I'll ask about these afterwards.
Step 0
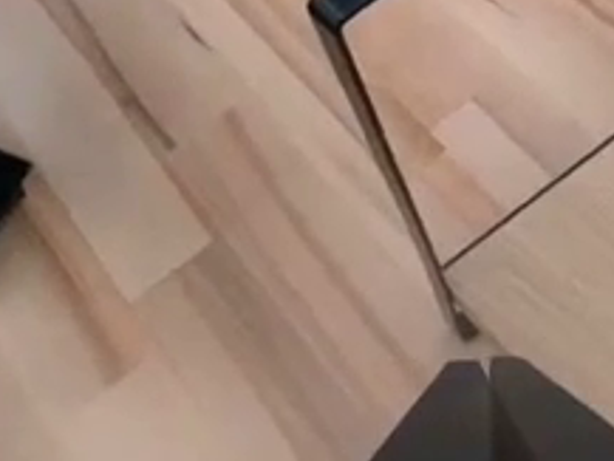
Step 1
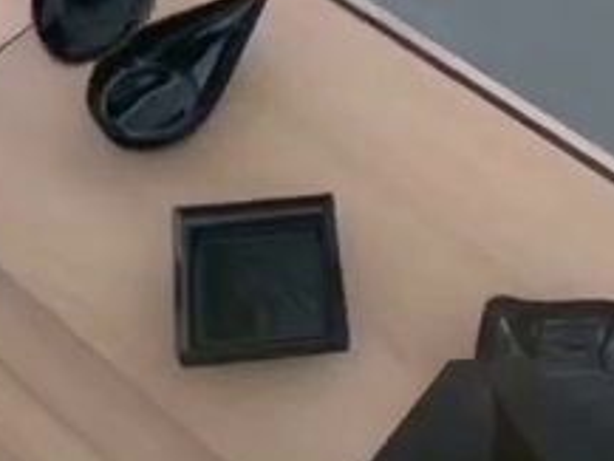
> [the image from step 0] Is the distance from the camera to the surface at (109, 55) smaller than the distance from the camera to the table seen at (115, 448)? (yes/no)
no
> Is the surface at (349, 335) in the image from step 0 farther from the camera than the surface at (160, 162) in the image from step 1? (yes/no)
no
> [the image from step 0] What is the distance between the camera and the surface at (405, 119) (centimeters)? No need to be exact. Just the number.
38
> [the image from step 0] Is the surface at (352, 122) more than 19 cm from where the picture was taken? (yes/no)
yes
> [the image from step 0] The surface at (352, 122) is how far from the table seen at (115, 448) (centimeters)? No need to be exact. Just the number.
16
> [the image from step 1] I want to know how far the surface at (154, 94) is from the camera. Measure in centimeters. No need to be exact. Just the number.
40
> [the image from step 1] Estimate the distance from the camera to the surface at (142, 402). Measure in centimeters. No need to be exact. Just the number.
40
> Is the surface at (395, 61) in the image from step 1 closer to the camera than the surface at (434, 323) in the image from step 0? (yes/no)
no
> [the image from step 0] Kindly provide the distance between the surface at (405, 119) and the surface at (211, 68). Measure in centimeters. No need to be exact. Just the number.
10
